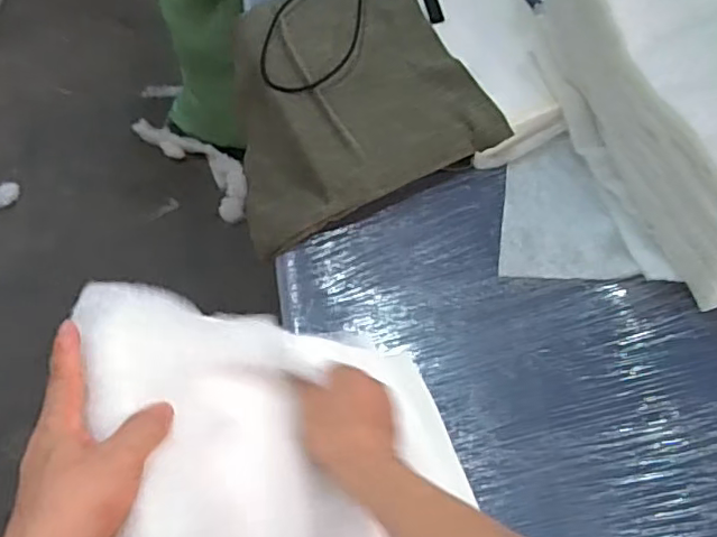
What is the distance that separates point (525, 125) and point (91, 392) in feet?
2.177

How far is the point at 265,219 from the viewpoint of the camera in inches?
39.55

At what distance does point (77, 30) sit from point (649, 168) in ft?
6.445

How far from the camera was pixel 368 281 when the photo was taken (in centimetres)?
90.5

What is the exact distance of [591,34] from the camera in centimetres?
82.5

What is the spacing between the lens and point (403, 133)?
0.901 m

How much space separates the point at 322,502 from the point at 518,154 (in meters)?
0.589

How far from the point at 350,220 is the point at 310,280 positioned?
106 mm

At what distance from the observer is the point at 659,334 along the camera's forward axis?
78.1 centimetres

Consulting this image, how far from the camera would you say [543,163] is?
2.995ft

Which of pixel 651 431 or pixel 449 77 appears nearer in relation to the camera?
pixel 651 431

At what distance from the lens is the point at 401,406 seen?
0.768m

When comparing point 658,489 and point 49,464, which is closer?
point 49,464

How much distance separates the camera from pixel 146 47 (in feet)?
7.045

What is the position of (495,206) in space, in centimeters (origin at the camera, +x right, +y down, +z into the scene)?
(19.8, -8.9, 89.5)

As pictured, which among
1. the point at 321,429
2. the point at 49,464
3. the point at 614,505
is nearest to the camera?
the point at 49,464

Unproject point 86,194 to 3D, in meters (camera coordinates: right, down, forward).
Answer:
(-0.738, -0.208, 1.890)

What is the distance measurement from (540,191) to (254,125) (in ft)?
1.538

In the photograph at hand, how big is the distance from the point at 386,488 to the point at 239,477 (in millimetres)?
111

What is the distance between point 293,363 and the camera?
23.68 inches

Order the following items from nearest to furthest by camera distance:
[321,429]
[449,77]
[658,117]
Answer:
[321,429] < [658,117] < [449,77]

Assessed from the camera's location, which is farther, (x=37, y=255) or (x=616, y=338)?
(x=37, y=255)

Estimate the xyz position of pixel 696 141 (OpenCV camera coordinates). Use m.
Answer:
(0.418, -0.157, 0.733)
